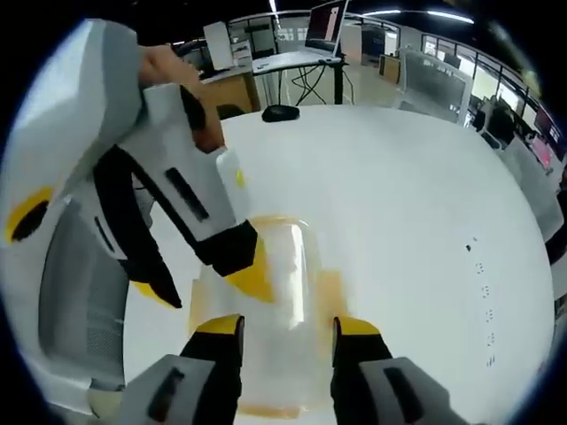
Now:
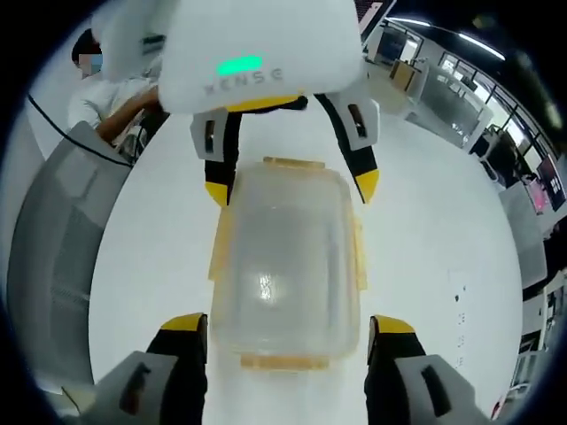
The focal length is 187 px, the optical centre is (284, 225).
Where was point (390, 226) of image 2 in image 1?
[384, 192]
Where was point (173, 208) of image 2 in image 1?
hidden
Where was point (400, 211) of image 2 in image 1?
[392, 180]
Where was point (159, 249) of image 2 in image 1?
hidden
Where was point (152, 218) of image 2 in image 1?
hidden
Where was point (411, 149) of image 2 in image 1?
[398, 130]
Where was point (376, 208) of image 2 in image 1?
[369, 180]
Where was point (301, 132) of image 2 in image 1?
[297, 136]
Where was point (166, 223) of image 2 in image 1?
hidden
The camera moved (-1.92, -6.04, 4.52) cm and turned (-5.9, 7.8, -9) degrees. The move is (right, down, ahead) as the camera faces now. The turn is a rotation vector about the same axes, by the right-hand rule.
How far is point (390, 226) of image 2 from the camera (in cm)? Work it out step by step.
In image 1: (384, 192)
Lens distortion: too large to triangulate
Depth ≈ 24.1 cm
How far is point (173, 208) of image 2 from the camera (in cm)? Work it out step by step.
In image 1: hidden, so can't triangulate
Depth ≈ 22.9 cm
